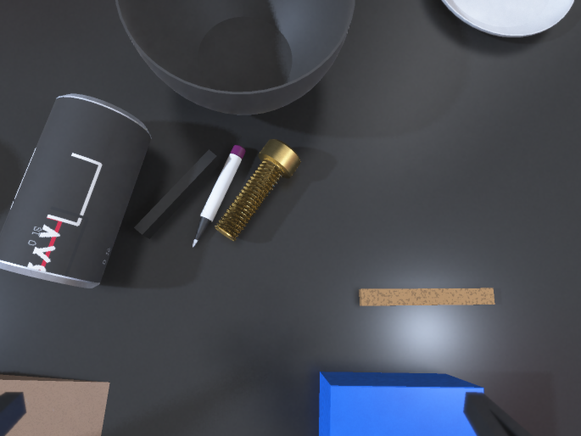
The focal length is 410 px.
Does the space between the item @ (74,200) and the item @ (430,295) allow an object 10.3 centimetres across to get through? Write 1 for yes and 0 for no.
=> 1
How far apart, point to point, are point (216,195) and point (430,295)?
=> 18.5 centimetres.
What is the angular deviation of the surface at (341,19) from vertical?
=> 13 deg.
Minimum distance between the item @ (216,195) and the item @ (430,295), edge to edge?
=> 12.7 centimetres.
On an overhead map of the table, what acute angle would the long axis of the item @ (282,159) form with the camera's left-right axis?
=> 56 deg.
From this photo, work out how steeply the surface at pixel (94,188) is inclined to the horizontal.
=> 42 deg.
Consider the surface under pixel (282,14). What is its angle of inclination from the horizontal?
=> 45 deg.
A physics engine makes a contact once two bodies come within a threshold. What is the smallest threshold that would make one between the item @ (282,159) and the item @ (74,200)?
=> 6.4 centimetres.
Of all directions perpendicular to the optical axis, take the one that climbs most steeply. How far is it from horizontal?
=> 13 deg.
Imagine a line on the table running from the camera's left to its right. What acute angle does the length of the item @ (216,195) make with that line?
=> 67 deg.
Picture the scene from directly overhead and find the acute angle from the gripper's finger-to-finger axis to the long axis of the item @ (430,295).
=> 1 deg.
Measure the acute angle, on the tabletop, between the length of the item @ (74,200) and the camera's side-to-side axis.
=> 75 deg.
